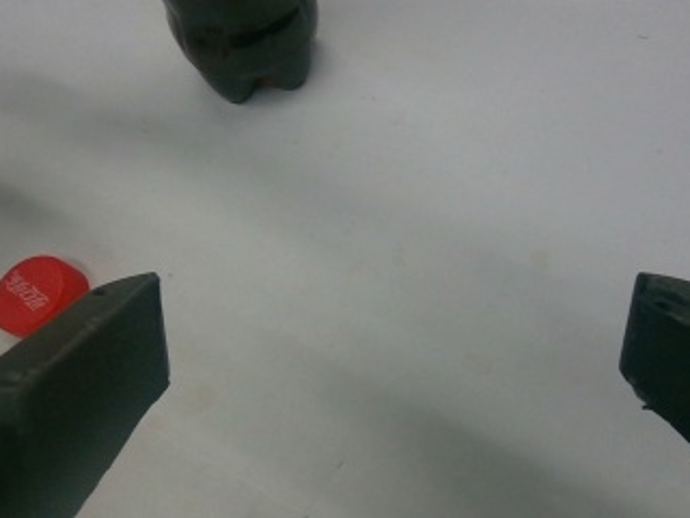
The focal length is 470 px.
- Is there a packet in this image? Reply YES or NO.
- NO.
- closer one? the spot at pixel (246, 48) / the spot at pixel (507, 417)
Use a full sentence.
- Of the spot at pixel (246, 48) and the spot at pixel (507, 417), nearest the camera position is the spot at pixel (507, 417).
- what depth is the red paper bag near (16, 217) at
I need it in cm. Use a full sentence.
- I don't see any red paper bag in this image.
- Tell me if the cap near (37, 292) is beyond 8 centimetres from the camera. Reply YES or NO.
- YES.
